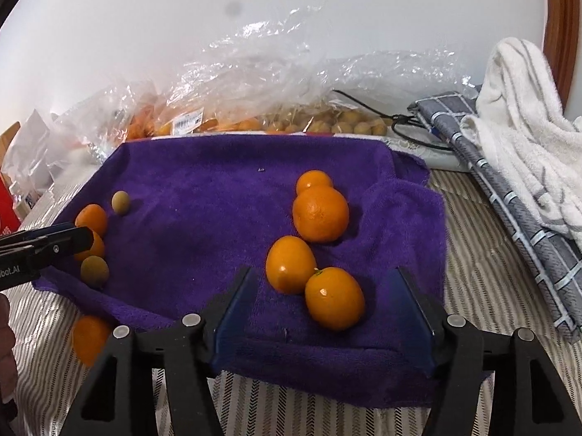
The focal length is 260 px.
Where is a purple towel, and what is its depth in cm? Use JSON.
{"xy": [220, 208], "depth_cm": 21.5}
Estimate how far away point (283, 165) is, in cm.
25.5
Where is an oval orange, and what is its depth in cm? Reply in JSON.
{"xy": [334, 297], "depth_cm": 12.6}
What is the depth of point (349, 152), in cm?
24.3
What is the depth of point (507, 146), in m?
0.185
